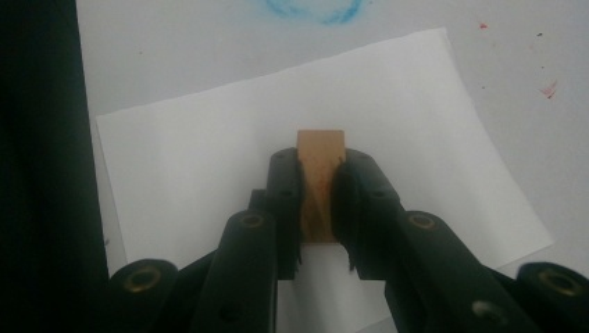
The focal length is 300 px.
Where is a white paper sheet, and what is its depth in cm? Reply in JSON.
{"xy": [209, 160], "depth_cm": 11.6}
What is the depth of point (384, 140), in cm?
12.3
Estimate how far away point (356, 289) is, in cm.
10.5
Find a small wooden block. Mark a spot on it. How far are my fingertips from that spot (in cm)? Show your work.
Where the fingertips would meet: at (317, 183), depth: about 11.2 cm
Small wooden block: at (320, 178), depth: about 9.3 cm
Ahead = object depth - fingertip depth = 9.3 - 11.2 = -1.9 cm
Right of the fingertips: about -0.1 cm
Down from the fingertips: about -0.3 cm
Total distance = sqrt(ahead^2 + right^2 + down^2) = sqrt((-1.9)^2 + (-0.1)^2 + (-0.3)^2) = 1.9 cm
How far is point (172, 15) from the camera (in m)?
0.134
